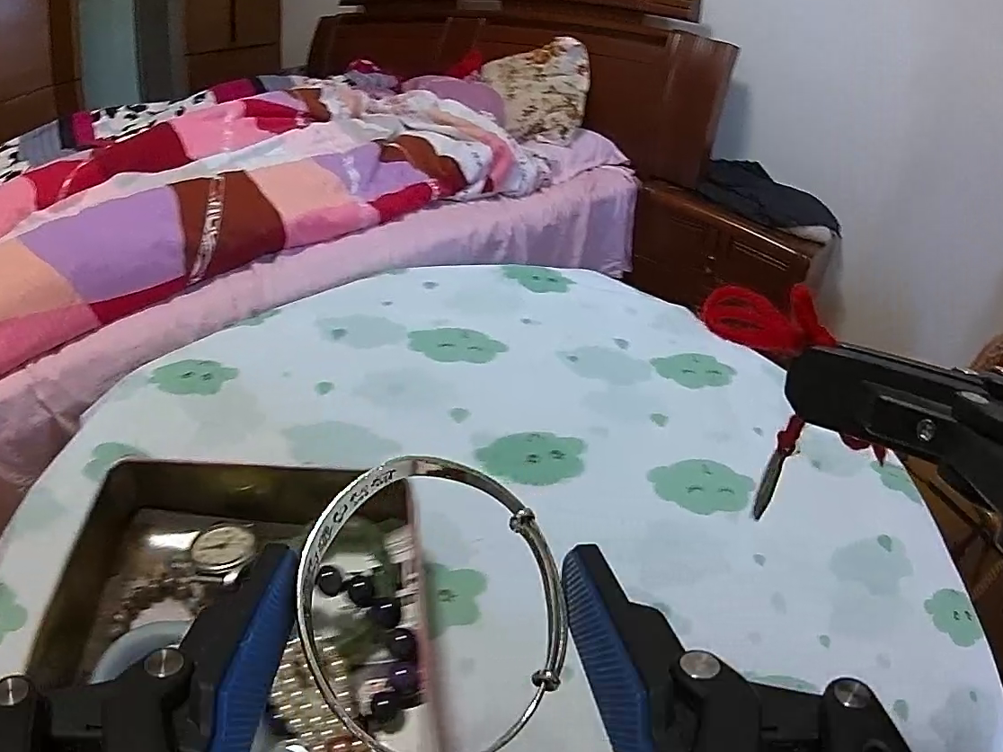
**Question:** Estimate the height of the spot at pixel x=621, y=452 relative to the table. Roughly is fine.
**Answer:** Approximately 0 inches.

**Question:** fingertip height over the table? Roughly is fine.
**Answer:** Approximately 4 inches.

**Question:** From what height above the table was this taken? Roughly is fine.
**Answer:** Approximately 9 inches.

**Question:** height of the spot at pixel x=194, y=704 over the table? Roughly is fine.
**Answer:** Approximately 6 inches.

